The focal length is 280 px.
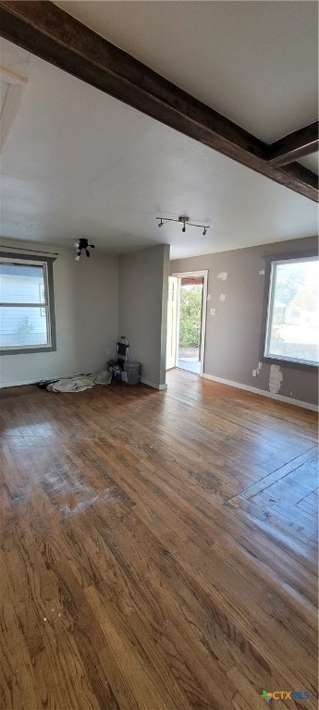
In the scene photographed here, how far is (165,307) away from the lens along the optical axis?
462cm

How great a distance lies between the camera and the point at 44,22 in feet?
3.07

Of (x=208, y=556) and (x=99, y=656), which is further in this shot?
(x=208, y=556)

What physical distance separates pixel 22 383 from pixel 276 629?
4695 millimetres

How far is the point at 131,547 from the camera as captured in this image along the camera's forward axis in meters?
1.67

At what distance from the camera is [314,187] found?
6.91 ft

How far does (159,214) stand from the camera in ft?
9.84

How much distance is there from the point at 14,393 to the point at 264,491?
386cm

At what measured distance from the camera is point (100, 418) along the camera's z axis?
142 inches

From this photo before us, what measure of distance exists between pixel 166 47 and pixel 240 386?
14.9 feet

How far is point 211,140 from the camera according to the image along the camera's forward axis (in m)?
1.47

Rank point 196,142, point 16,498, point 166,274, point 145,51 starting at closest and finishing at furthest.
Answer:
point 145,51 < point 196,142 < point 16,498 < point 166,274

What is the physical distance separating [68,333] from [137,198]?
129 inches

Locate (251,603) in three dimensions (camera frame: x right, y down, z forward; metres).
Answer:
(0.45, 1.21, 1.39)

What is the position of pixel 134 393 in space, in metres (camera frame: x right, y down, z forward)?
(-0.41, 0.63, 4.65)

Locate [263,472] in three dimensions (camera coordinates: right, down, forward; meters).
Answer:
(0.91, 1.04, 2.51)

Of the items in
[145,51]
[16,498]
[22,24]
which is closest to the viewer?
[22,24]

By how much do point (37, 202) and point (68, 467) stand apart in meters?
2.52

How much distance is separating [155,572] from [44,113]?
2.46 metres

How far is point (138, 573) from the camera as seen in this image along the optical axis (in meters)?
1.51

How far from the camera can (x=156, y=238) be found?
4.08 m

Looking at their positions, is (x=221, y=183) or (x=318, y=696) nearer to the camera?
(x=318, y=696)

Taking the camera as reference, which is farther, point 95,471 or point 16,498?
point 95,471
